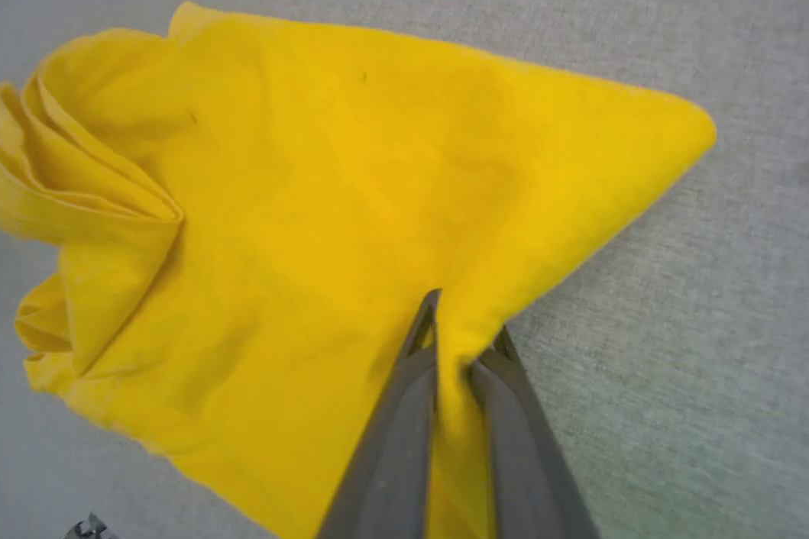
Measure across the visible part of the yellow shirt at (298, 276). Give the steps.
Physical size ≈ 17.7 cm
Endpoints: (244, 512), (356, 28)
Size in pixels = sqrt((356 - 244)^2 + (512 - 28)^2) = 497 px
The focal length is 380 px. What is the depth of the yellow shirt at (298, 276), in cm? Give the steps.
Depth = focal length * physical size / size in pixels = 380 * 17.7 / 497 = 13.5 cm
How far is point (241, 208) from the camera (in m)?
0.14
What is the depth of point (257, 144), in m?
0.14
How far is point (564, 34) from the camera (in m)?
0.13
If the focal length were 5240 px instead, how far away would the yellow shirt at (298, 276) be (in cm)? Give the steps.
Depth = focal length * physical size / size in pixels = 5240 * 17.7 / 497 = 186.6 cm
